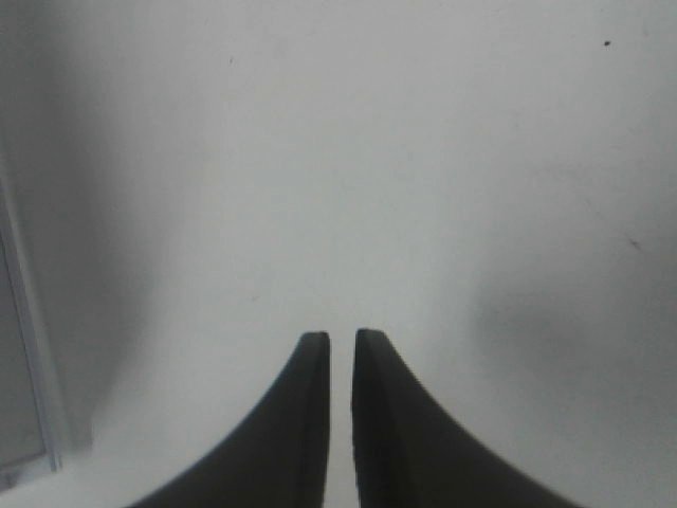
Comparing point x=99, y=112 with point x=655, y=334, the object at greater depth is point x=99, y=112.
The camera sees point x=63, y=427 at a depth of 28.2 cm.
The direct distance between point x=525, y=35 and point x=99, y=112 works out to 21.7 cm.
